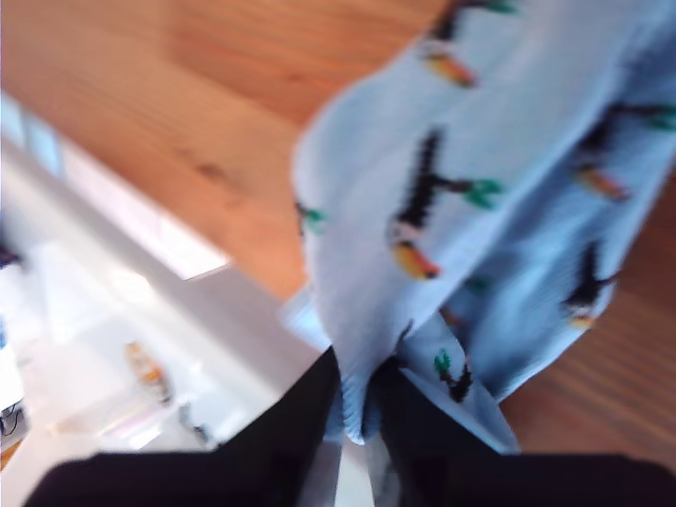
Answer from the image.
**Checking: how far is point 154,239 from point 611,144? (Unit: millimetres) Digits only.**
264

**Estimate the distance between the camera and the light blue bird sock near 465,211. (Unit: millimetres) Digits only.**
92

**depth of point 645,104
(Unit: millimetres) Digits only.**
94

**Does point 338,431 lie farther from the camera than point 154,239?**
no

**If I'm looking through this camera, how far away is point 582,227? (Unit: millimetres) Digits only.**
106

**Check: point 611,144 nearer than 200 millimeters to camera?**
yes

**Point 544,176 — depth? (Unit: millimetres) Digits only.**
97

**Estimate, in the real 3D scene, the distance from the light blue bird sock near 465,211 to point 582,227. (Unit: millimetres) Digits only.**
33

